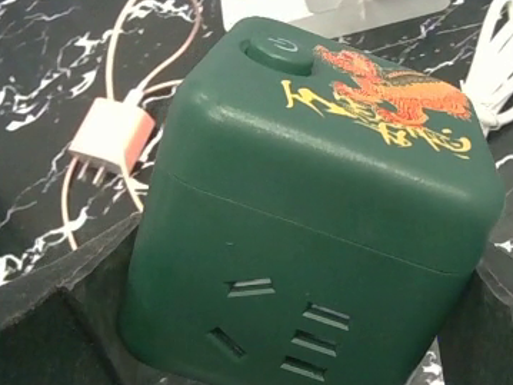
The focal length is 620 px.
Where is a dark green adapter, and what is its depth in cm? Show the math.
Position in the image: (325, 201)
Endpoints: (153, 173), (467, 278)
Apparent span = √((467 − 153)² + (278 − 173)²) = 331 px
Actual span ≈ 5.3 cm
Depth = focal length × actual span / apparent span = 620 × 5.3 / 331 = 9.9 cm
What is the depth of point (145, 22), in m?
0.486
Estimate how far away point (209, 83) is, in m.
0.096
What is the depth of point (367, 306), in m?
0.102
